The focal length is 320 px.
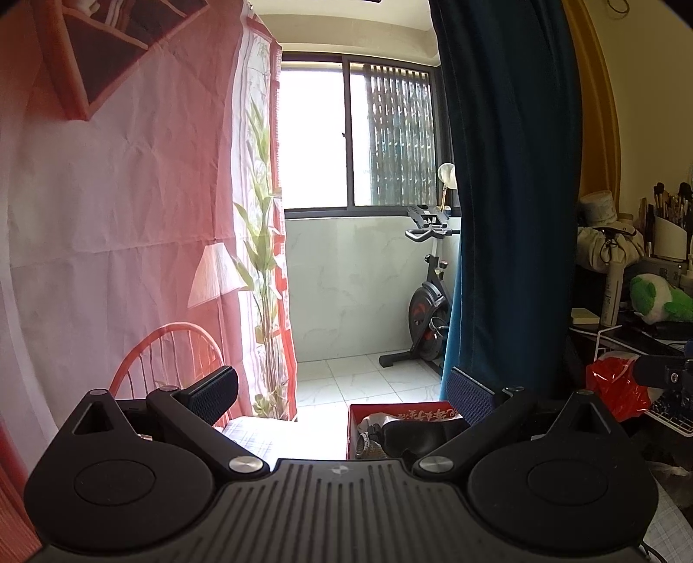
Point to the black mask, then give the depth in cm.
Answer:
[420, 433], 50.8 cm

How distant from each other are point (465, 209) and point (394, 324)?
1.806m

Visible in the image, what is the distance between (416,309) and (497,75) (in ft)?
5.600

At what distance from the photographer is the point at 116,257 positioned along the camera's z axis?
1.272ft

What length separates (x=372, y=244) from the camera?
7.321 ft

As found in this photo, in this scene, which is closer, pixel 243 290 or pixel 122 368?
pixel 122 368

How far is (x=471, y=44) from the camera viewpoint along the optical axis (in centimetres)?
50.0

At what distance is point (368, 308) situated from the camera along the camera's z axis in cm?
230.8

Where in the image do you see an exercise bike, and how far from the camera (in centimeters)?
[427, 303], 194.1 centimeters

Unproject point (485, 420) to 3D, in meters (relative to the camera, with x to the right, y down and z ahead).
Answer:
(0.038, 0.034, 0.076)

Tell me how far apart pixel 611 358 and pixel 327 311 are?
1882 millimetres

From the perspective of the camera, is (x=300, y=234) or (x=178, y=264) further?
(x=300, y=234)

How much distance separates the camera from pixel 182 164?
532 millimetres

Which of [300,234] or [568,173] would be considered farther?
[300,234]

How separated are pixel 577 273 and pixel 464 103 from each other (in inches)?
21.01

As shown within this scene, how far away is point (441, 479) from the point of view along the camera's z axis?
56mm

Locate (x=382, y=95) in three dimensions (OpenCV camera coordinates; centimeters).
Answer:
(32.1, -154.3, 217.5)

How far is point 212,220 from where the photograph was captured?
664 millimetres

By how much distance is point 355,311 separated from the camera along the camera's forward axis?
2296 millimetres
